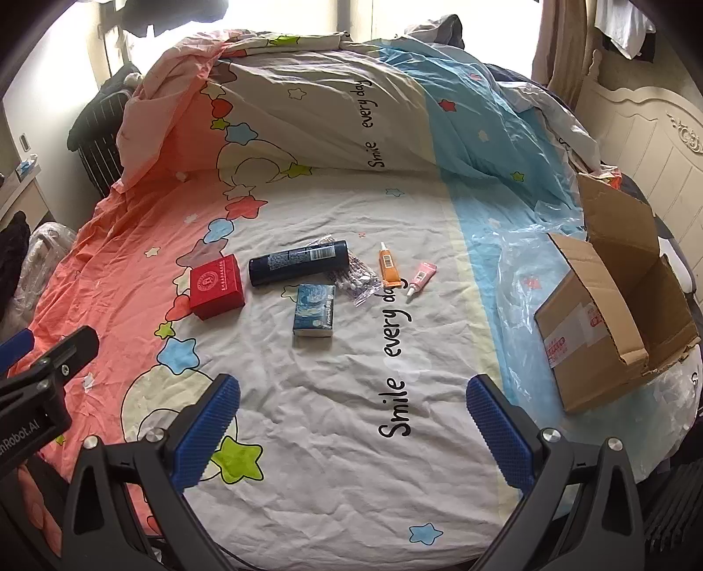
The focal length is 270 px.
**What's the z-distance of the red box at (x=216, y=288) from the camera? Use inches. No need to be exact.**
12 inches

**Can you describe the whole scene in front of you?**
I'm looking at a bed covered with a colourful sheet printed with stars and the words 'Smile every day'. Several small items lie on it, including a red box, a dark cylinder, a small blue box, a clear packet and two small tubes, with an open box on clear plastic to the right. Clothes and furniture are around the edges, and bright light comes in at the back.

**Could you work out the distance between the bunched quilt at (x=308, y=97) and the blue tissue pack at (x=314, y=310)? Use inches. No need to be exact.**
16 inches

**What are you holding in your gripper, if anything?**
Nothing; the jaws are open and empty

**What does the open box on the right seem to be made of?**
Brown cardboard

